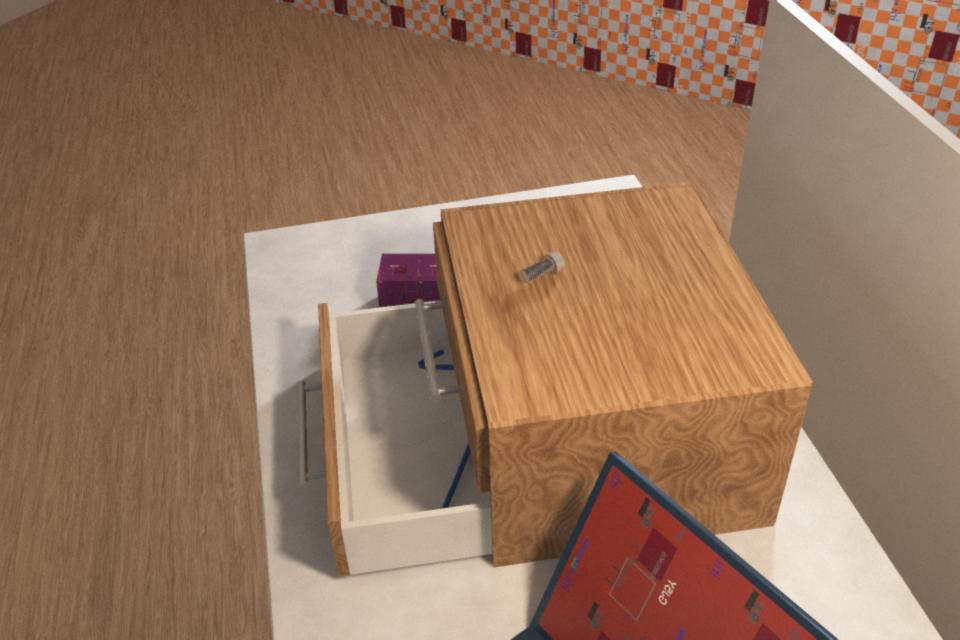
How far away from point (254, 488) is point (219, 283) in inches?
30.55

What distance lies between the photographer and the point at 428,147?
127.96 inches

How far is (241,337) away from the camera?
2536mm

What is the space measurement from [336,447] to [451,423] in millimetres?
182

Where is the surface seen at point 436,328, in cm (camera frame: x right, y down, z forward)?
(-5.8, 1.1, 130.3)

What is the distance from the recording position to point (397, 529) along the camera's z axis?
1.017m

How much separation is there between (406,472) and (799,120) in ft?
2.733

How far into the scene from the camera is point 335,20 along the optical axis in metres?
4.067

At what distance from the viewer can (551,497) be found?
100.2cm

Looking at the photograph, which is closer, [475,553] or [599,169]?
[475,553]

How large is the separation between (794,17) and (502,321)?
768 mm

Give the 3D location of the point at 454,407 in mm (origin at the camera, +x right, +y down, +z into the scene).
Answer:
(-33, 112, 1239)

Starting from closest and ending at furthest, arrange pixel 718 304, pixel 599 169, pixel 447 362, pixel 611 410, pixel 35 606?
pixel 611 410 → pixel 718 304 → pixel 447 362 → pixel 35 606 → pixel 599 169

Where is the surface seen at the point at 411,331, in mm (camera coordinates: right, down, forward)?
(-92, 15, 1300)

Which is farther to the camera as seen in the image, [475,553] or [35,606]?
[35,606]

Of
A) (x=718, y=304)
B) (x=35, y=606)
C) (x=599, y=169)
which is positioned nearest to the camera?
(x=718, y=304)

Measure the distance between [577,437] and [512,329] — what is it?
5.75 inches

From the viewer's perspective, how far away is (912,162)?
4.066ft

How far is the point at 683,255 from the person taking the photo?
1.121 m

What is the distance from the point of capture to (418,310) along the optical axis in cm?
114.1

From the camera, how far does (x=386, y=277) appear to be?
1351 mm

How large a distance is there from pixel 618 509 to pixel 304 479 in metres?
0.372

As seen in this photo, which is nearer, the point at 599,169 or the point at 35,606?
the point at 35,606
